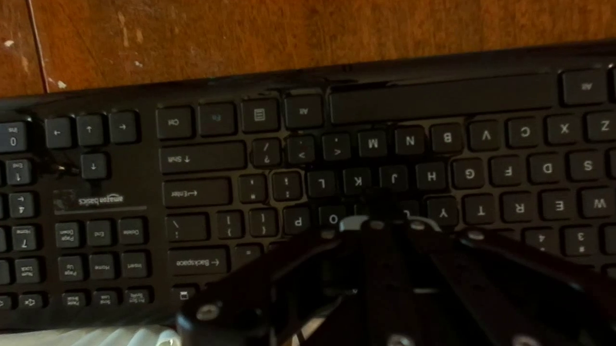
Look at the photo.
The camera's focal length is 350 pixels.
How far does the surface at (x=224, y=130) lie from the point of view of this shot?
19.1 cm

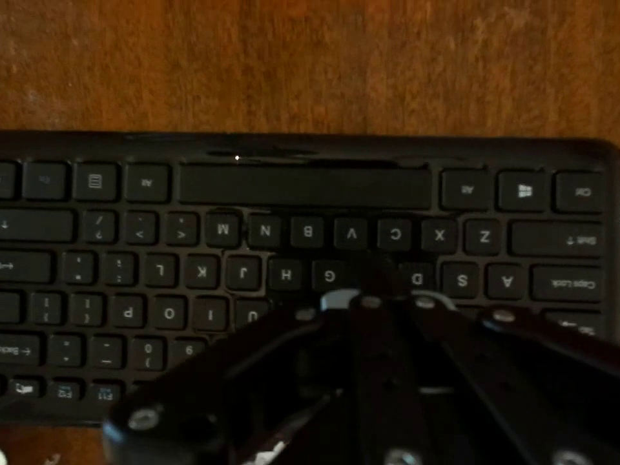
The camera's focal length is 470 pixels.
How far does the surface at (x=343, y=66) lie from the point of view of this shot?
22.1 cm

